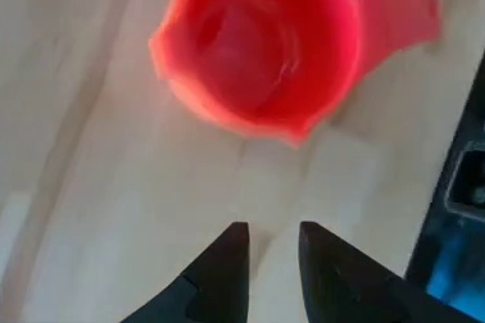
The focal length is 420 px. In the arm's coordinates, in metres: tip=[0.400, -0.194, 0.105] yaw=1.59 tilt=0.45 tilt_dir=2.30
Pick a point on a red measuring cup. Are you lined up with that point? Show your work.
Red measuring cup: pixel (290, 18)
Where the gripper would land: (183, 194)
Error right in the image ~ 0.047 m
Error up in the image ~ 0.087 m
Image right, in the arm's axes = (cos(yaw), sin(yaw)) = (cos(1.59), sin(1.59)) = (-0.019, 1.000)
Image up, in the arm's axes = (-sin(yaw), cos(yaw)) = (-1.000, -0.019)
Move = error right * image right + error up * image up = 0.047 * (-0.019, 1.000) + 0.087 * (-1.000, -0.019) = (-0.088, 0.045) m
Goal = tip + move = (0.400, -0.194) + (-0.088, 0.045) = (0.312, -0.149) m
Length of the move = sqrt((-0.088)**2 + 0.045**2) = 0.099 m
Lined up (within 0.02 m)? 0.099 >= 0.02, so no
